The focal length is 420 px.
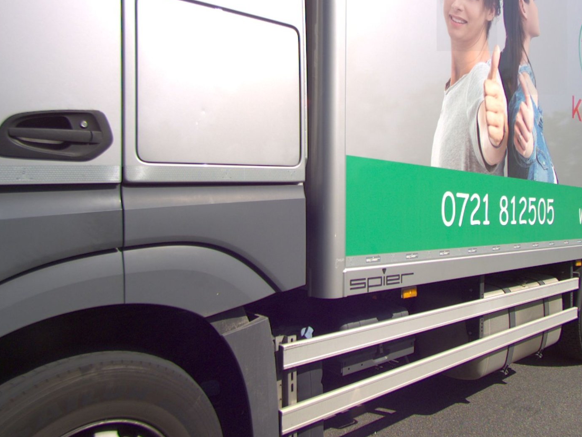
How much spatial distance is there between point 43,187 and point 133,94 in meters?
0.43

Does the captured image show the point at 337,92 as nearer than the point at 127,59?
No

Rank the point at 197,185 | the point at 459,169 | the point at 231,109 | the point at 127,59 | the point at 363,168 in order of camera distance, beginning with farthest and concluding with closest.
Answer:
the point at 459,169 > the point at 363,168 > the point at 197,185 > the point at 231,109 > the point at 127,59

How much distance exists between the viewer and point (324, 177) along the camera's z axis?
2.03 metres

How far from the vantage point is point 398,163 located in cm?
215

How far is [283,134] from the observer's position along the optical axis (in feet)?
5.35

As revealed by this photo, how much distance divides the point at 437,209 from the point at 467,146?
1.70 feet

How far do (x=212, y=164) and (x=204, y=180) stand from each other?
0.10 metres

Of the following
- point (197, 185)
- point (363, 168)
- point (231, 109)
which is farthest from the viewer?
point (363, 168)

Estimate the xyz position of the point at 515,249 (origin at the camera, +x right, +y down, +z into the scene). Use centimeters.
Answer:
(178, 24, 321)

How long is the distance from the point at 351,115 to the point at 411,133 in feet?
1.89

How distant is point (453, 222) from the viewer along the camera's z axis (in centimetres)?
258

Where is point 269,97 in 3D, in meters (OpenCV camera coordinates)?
(-0.08, -0.44, 1.56)

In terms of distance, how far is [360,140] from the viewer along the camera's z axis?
196 cm

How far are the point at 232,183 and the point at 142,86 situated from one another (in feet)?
1.82

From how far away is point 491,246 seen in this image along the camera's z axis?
2.77m

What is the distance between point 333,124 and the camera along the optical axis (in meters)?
1.83

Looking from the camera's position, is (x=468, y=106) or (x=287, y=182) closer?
(x=287, y=182)

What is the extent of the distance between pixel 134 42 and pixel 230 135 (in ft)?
1.84

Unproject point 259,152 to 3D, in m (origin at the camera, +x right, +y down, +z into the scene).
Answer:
(-0.15, -0.30, 1.96)

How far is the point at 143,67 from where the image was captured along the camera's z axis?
4.34 ft

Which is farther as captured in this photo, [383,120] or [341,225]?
[341,225]

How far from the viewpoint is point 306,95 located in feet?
5.48
